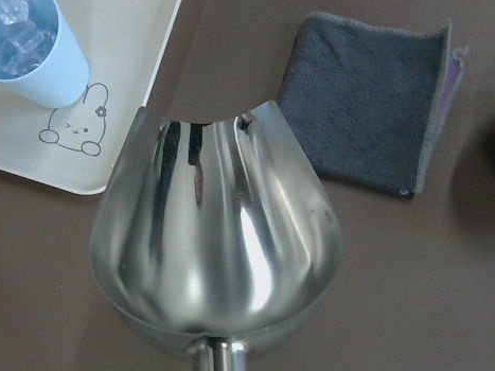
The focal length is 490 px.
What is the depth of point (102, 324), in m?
0.411
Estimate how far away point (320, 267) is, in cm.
19.1
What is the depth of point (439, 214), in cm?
36.9
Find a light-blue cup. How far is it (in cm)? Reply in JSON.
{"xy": [57, 83], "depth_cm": 37.8}
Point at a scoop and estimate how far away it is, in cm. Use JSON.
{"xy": [217, 236], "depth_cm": 19.6}
